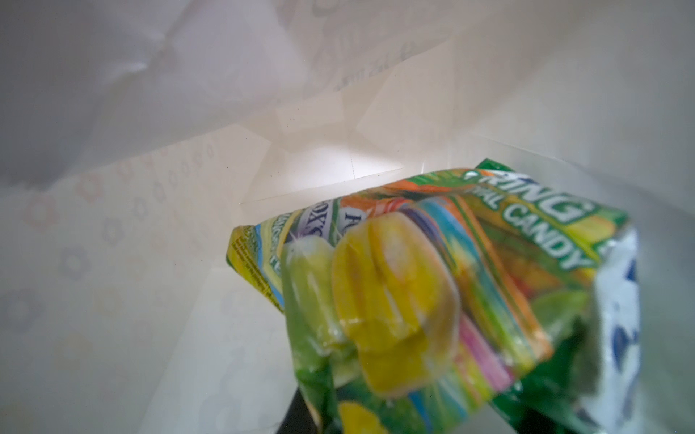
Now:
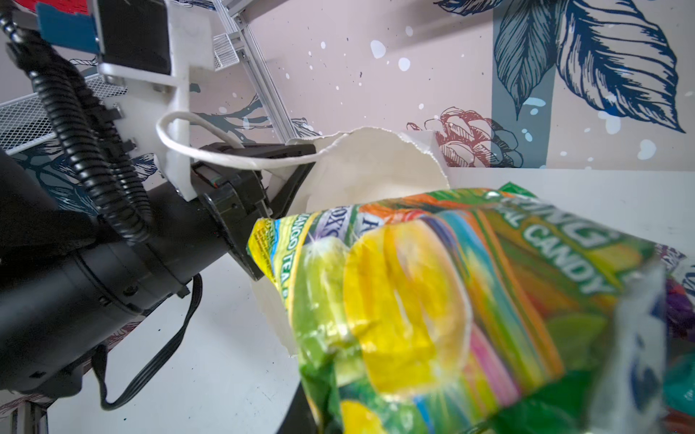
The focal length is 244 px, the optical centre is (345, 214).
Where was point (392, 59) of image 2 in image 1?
out of view
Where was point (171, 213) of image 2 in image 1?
moved
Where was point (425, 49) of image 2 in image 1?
out of view
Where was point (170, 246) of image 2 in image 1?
moved
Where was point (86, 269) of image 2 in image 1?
out of view
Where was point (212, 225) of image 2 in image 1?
out of view
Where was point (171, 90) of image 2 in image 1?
out of view
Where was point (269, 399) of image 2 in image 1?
out of view
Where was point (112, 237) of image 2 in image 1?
out of view
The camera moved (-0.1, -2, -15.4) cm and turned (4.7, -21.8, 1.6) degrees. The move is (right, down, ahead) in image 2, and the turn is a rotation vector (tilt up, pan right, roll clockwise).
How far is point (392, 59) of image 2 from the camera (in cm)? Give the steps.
Match in image 1: out of view, so can't triangulate
Depth by eye: about 48.4 cm
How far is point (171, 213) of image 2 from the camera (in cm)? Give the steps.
Match in image 1: it moved, so can't triangulate
Depth by eye: about 13.9 cm
